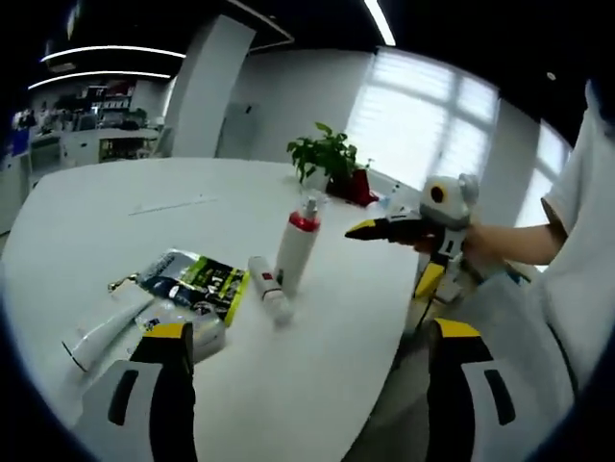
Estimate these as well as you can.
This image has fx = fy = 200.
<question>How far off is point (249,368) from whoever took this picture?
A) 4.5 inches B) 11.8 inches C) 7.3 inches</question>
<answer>C</answer>
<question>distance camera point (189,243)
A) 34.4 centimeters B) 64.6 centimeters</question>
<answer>A</answer>
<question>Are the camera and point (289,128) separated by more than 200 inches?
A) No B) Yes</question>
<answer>A</answer>
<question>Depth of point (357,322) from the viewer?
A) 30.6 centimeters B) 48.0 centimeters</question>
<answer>A</answer>
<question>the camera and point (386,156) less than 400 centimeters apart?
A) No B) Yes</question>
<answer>B</answer>
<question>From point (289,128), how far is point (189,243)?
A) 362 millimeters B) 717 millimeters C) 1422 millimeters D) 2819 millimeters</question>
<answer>D</answer>
